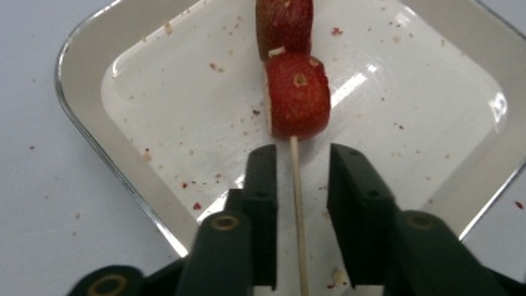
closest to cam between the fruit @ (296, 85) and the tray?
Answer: Out of the fruit @ (296, 85) and the tray, closest to the camera is the fruit.
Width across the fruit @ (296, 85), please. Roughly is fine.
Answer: The fruit @ (296, 85) is roughly 2 centimeters across.
